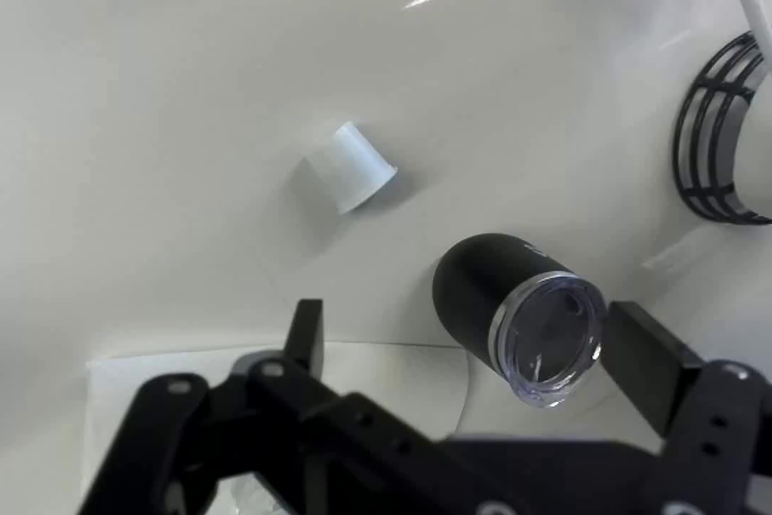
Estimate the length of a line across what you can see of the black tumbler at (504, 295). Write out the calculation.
Physical span ≈ 12.9 cm
Edge pixels: (451, 247), (588, 369)
Span in the image = √((588 − 451)² + (369 − 247)²) = 183 px
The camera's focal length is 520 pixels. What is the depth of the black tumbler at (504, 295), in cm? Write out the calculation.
Depth = focal length × physical span ÷ span in the image = 520 × 12.9 ÷ 183 = 36.7 cm
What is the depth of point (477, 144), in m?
0.394
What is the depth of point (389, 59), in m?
0.357
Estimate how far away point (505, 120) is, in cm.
39.4
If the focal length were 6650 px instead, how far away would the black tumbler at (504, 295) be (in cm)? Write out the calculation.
Depth = focal length × physical span ÷ span in the image = 6650 × 12.9 ÷ 183 = 468.8 cm
